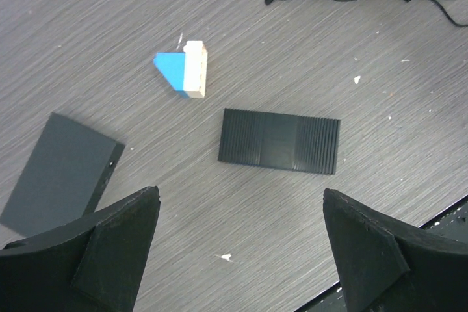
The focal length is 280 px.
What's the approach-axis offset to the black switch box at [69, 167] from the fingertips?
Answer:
It's 13.5 centimeters.
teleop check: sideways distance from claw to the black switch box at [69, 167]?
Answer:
21.9 centimeters left, roughly.
